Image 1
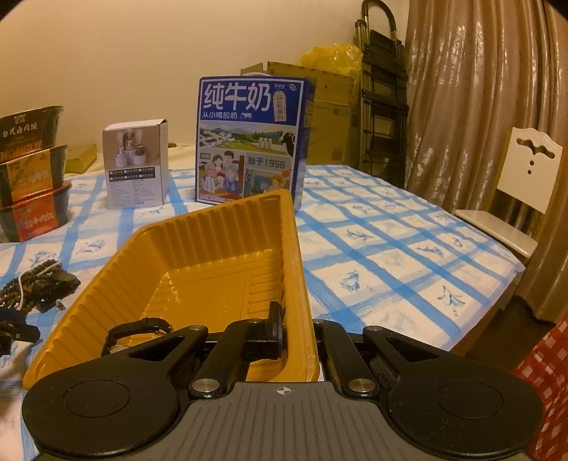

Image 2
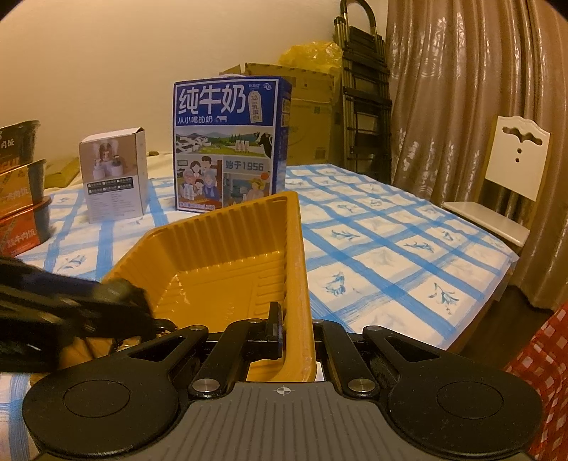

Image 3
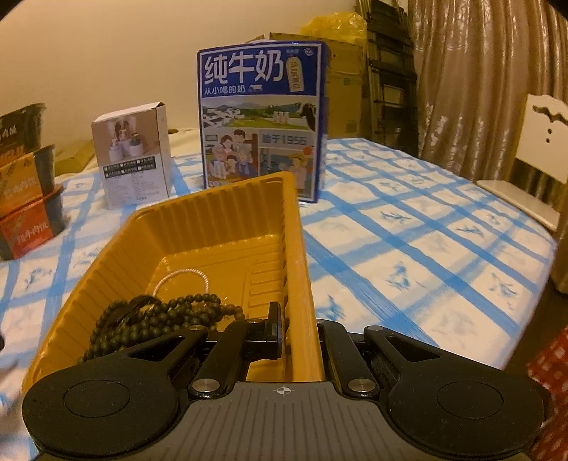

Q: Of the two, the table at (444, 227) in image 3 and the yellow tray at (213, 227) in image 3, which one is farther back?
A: The table.
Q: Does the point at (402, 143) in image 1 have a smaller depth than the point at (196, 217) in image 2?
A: No.
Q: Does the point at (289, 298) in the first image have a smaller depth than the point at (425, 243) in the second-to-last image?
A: Yes.
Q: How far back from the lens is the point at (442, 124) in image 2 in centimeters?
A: 131.5 centimeters.
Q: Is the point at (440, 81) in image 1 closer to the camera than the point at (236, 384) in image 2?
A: No.
